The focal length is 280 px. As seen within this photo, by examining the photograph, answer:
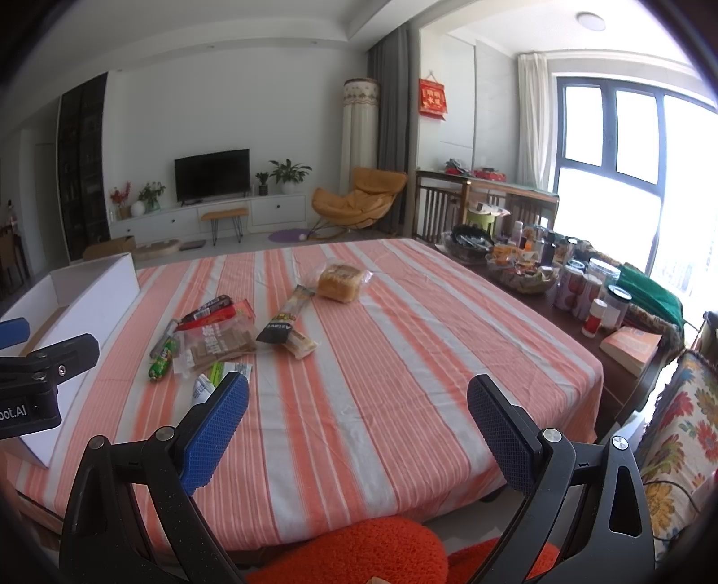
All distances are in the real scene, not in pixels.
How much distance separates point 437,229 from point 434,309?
6.371 feet

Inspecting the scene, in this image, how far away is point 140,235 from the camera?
2.28 metres

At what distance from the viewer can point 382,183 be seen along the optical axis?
2419 millimetres

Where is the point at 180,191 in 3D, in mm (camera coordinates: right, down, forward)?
(-1892, -1146, 2388)

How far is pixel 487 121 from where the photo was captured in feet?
7.55

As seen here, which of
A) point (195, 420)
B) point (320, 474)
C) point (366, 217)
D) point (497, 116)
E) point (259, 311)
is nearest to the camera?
point (195, 420)

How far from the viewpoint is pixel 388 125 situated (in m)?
2.37

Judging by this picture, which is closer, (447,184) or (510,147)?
(447,184)

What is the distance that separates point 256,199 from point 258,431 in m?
2.77

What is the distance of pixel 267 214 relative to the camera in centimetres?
270.1

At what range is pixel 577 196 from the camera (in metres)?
2.10

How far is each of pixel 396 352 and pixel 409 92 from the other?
8.757ft

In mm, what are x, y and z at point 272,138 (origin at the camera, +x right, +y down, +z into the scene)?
(-898, -1709, 2518)

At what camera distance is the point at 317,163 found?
277.7cm

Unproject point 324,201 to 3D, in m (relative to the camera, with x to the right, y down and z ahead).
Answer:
(-0.262, -0.814, 2.229)

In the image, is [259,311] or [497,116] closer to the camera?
[259,311]

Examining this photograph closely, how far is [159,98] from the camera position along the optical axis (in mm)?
1876

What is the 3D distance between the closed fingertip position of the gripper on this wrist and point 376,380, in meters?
0.20

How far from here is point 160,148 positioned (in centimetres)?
212.8

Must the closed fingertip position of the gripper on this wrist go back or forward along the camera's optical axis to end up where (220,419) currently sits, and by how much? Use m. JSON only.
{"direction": "back", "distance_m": 0.047}

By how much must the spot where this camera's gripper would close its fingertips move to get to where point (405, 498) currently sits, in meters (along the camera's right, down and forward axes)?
(0.042, 0.138, 0.062)

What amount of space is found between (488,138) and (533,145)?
1.738 feet

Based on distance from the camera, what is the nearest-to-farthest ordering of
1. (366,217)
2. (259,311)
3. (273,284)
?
(259,311)
(273,284)
(366,217)

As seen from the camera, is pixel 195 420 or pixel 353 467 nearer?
pixel 195 420

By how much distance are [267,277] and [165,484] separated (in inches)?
21.86

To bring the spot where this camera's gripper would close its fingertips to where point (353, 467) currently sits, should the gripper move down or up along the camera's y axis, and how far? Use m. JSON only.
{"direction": "down", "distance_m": 0.118}

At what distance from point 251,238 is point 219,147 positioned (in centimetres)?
111.6
